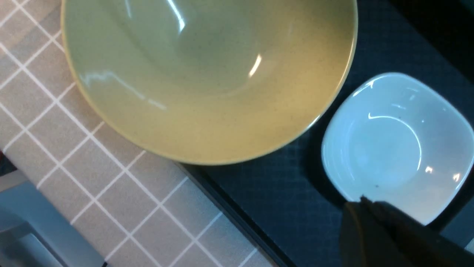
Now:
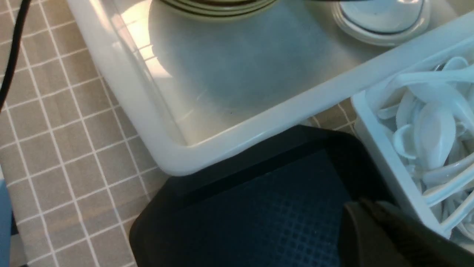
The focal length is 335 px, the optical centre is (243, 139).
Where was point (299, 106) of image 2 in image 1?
out of view
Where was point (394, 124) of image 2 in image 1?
out of view
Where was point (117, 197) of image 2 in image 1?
[35, 13]
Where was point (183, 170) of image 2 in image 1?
out of view
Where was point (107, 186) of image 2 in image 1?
[19, 6]
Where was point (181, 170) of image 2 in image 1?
out of view
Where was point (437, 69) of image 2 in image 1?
out of view
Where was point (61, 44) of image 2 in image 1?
out of view
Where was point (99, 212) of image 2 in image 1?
[22, 35]
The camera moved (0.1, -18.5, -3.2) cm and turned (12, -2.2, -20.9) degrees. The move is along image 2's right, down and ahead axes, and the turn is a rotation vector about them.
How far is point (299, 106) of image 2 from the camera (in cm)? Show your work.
In image 1: out of view, so can't triangulate
Depth by eye ≈ 29.1 cm
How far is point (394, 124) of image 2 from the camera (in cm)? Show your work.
In image 1: out of view, so can't triangulate
Depth by eye ≈ 42.6 cm
